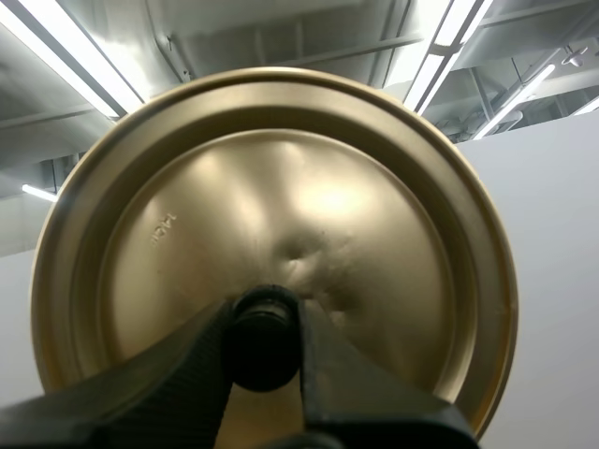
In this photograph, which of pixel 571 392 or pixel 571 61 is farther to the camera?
pixel 571 61

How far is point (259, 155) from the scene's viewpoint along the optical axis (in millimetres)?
156

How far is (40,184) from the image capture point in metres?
3.096

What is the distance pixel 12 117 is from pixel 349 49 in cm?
199.0

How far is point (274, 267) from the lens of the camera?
151 mm

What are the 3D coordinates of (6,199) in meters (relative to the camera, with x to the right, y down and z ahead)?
(-2.750, -0.220, 3.302)

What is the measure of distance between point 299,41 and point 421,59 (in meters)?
0.904

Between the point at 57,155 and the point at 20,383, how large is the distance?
2635 millimetres

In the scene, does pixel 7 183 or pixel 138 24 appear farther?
pixel 7 183

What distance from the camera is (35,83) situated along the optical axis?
185.4 centimetres

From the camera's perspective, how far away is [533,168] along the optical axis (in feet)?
1.673

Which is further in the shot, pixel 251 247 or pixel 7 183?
pixel 7 183

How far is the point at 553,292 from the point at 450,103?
389.5cm

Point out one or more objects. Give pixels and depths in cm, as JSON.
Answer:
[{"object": "golden lid", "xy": [272, 243], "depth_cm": 15.2}]

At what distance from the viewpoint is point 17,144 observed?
2.343m

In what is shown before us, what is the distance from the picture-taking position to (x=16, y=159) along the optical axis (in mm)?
2521

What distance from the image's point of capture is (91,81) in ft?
5.380

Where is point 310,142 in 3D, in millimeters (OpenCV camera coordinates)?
(2, -35, 159)
